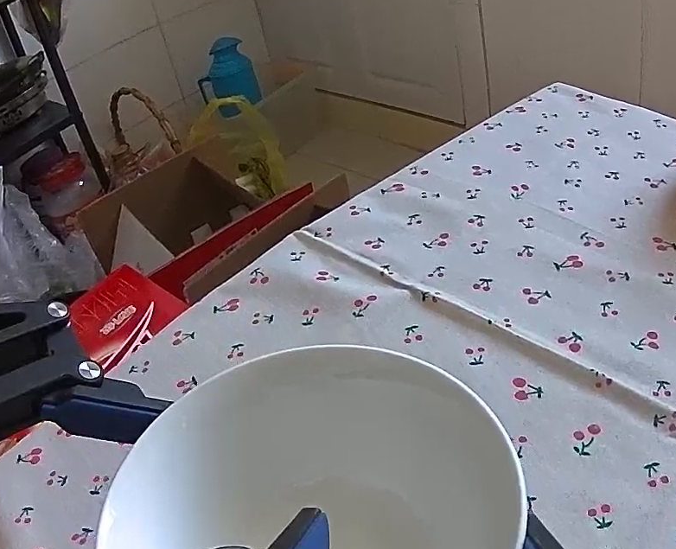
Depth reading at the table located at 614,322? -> 33.4 cm
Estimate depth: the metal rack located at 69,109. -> 134.0 cm
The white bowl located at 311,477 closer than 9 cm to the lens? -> Nope
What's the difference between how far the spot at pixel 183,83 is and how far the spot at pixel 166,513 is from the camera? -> 168.3 cm
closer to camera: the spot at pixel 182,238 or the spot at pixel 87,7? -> The spot at pixel 182,238
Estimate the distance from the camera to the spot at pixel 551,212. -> 41.9 cm
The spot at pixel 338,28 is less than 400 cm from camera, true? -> Yep
